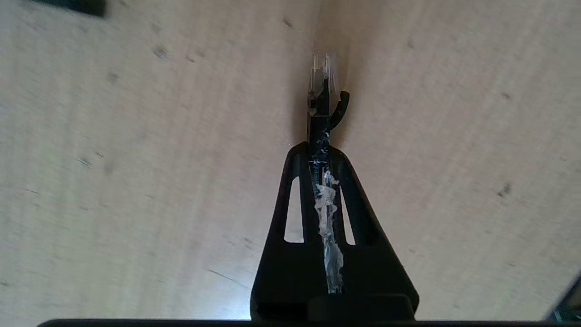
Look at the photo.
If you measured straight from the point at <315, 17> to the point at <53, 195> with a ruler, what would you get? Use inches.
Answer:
5.7 inches
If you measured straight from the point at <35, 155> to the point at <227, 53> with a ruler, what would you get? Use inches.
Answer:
3.9 inches
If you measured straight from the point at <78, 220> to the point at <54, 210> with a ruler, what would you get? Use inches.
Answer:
0.5 inches
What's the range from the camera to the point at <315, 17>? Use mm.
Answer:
113 millimetres
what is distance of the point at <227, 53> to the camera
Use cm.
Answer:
11.7 centimetres
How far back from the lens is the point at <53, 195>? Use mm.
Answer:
139 millimetres
